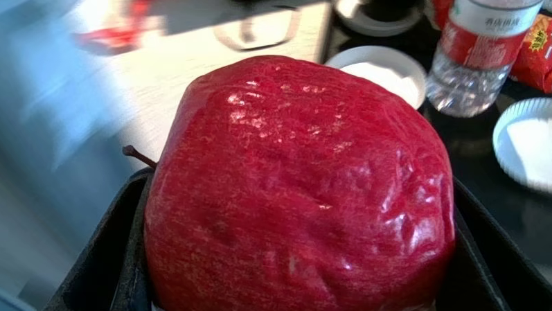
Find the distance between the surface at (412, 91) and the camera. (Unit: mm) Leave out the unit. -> 494
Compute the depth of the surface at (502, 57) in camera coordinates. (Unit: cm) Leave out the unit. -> 37.8
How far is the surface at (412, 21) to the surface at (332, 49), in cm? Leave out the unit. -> 10.8
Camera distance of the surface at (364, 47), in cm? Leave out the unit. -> 53.4
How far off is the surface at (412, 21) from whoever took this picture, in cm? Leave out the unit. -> 56.8
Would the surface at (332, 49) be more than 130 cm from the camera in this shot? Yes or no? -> No
